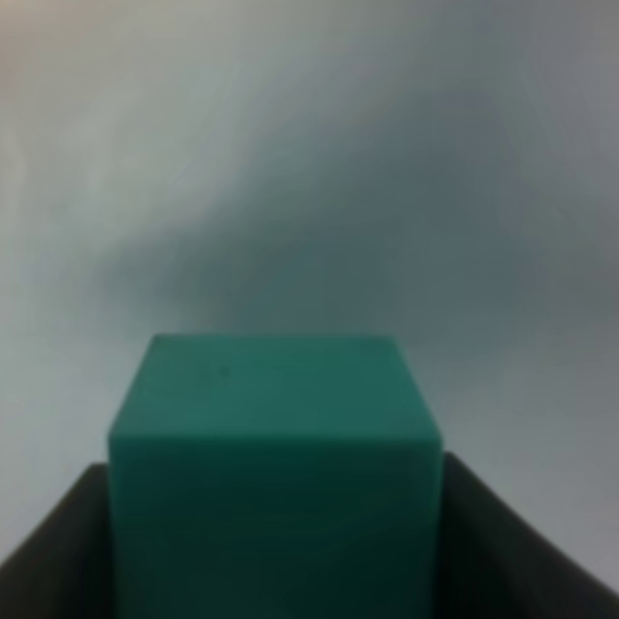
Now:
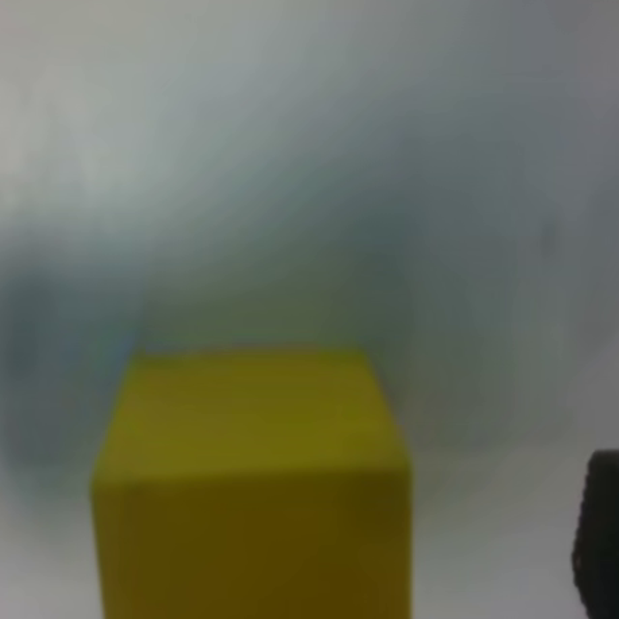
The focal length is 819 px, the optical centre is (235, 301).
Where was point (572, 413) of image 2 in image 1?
out of view
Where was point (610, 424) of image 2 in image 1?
out of view
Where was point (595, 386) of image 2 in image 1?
out of view
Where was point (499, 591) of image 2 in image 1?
out of view
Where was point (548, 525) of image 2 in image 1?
out of view
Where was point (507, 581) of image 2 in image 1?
out of view
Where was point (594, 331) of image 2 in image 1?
out of view
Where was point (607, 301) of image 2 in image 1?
out of view
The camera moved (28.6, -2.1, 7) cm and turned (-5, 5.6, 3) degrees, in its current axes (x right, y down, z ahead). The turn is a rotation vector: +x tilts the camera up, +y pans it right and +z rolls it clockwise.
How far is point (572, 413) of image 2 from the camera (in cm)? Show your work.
Same point in image 1: out of view, so can't triangulate
Depth ≈ 15.5 cm
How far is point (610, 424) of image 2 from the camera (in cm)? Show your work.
Same point in image 1: out of view, so can't triangulate
Depth ≈ 15.5 cm
